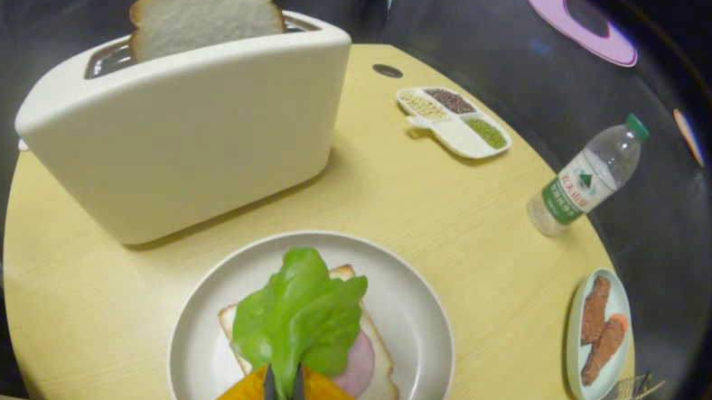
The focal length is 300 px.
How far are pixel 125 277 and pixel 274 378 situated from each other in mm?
169

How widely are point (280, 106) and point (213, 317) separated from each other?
161 mm

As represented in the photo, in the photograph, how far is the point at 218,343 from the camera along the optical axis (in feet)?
0.51

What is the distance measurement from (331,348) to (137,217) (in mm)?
159

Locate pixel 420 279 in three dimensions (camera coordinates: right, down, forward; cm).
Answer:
(4.7, 6.1, 19.7)

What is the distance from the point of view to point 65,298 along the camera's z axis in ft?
0.47

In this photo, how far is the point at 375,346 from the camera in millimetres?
171

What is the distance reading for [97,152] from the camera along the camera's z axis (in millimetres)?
106

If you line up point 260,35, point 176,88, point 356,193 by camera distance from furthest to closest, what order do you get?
point 356,193 > point 260,35 > point 176,88

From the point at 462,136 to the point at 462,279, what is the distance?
209 millimetres

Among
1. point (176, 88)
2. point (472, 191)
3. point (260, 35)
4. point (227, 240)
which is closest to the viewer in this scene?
point (176, 88)

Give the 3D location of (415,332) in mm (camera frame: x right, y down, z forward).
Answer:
(48, 108, 195)

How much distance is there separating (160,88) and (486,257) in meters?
0.31

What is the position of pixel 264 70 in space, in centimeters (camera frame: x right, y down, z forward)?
(-4.2, -8.0, 13.7)

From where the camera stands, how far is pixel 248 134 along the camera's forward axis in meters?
0.17

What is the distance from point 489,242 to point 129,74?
332 millimetres

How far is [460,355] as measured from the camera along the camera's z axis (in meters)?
0.21

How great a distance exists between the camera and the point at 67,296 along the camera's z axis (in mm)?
146

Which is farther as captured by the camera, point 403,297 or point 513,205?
point 513,205

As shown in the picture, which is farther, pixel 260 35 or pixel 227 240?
pixel 227 240

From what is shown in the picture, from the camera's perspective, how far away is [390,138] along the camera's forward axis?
1.151 feet

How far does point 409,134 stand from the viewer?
0.37 meters

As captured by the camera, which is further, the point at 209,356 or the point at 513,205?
the point at 513,205
